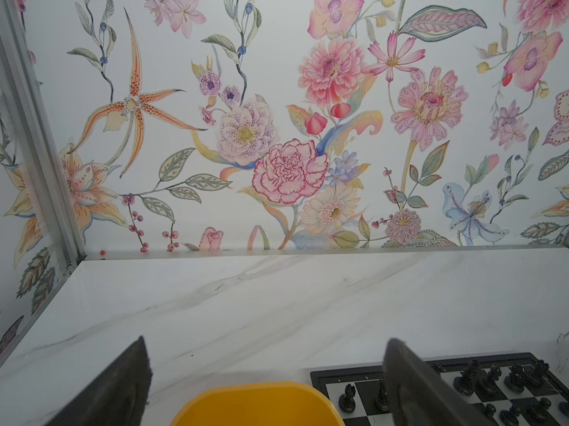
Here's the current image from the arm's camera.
Q1. If a person has spotted the small black pawn @ [346, 399], is looking leftward in the picture the right advice for finding the tiny black pawn @ [513, 381]?
A1. no

Q2. Annotating this image, I draw a line starting at the gripper and ending at the small black pawn @ [346, 399]. Does it head right or left?
A2. right

Q3. In the picture, is moving to the tiny black pawn @ [513, 381] from the centre a move towards or away from the left edge?
A3. away from

